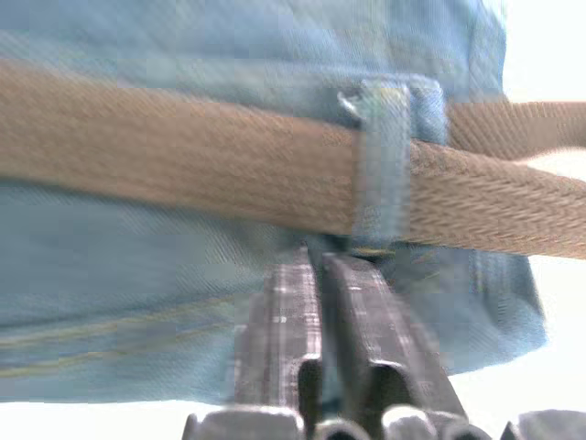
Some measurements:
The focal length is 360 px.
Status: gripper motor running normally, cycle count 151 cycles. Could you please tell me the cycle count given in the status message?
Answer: 151 cycles
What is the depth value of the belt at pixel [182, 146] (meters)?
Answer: Looks like 0.097 m.
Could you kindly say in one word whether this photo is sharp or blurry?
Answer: Blurry
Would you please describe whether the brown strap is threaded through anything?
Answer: Yes, the brown strap is threaded through a denim loop.
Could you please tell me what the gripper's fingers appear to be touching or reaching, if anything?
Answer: The gripper's fingers appear to be at the blue denim, just by the lower end of a fabric loop.
